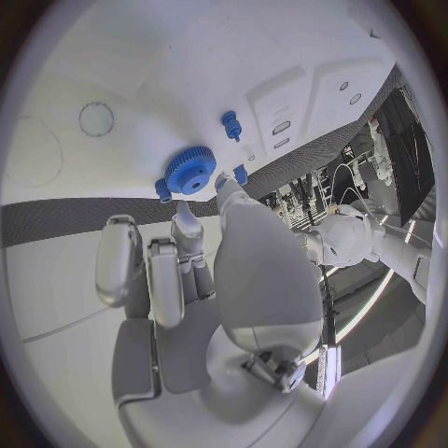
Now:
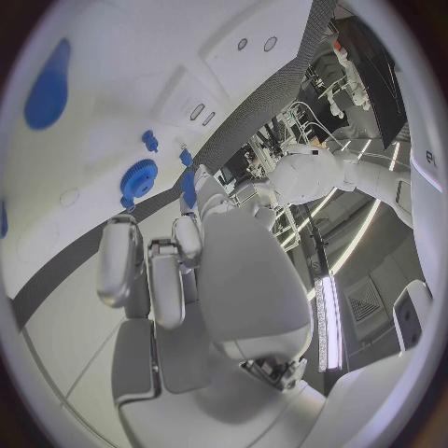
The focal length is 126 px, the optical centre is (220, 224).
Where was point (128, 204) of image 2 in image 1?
[162, 193]
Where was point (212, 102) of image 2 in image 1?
[296, 126]
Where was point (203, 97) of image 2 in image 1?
[295, 114]
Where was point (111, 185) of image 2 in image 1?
[158, 151]
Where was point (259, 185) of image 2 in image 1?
[310, 237]
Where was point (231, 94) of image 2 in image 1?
[308, 129]
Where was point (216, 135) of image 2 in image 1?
[268, 167]
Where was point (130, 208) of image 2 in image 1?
[163, 199]
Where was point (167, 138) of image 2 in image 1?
[241, 138]
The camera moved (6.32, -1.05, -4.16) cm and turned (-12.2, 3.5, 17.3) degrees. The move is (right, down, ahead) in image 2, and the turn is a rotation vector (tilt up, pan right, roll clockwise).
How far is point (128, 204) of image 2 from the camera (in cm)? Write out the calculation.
In image 1: (162, 193)
Lens distortion: too large to triangulate
Depth ≈ 17.4 cm
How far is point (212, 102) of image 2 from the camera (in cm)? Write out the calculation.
In image 1: (296, 126)
Lens distortion: too large to triangulate
Depth ≈ 14.7 cm
